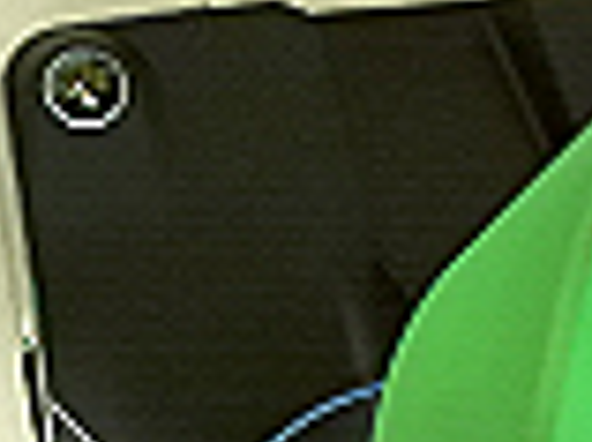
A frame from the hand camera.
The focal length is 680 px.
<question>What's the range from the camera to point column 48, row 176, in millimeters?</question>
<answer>423mm.</answer>
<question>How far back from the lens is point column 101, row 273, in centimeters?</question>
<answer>41.4cm.</answer>
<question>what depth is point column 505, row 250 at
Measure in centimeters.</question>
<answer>13.4cm.</answer>
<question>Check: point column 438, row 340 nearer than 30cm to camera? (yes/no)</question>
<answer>Yes.</answer>
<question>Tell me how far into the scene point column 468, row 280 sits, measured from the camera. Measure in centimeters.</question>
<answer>14.1cm.</answer>
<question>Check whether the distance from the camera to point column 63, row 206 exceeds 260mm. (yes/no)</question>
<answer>Yes.</answer>
